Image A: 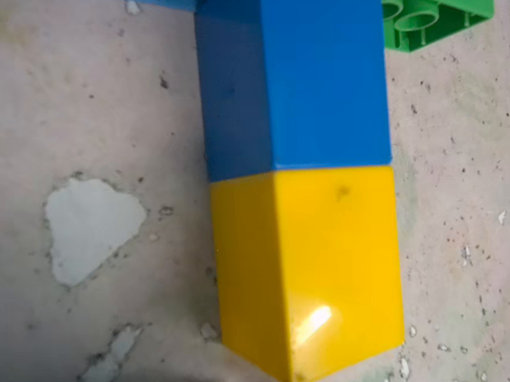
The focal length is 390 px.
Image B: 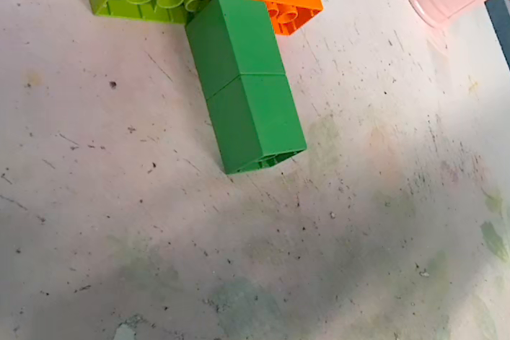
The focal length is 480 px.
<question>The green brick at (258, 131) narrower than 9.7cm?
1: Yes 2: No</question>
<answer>1</answer>
